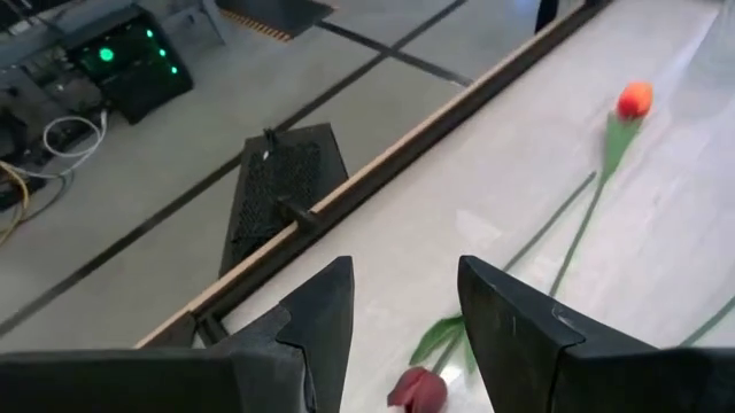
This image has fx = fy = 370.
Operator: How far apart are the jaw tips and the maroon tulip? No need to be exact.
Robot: approx. 220 mm
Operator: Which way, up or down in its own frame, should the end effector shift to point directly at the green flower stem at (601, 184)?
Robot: down
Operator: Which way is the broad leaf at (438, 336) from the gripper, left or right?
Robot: right
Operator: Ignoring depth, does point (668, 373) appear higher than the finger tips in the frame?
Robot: no
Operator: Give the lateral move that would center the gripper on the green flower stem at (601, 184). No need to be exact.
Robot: right by 246 mm
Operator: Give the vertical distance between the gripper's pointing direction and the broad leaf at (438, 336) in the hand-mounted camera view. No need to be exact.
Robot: down by 176 mm
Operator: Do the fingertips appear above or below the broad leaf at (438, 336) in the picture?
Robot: above
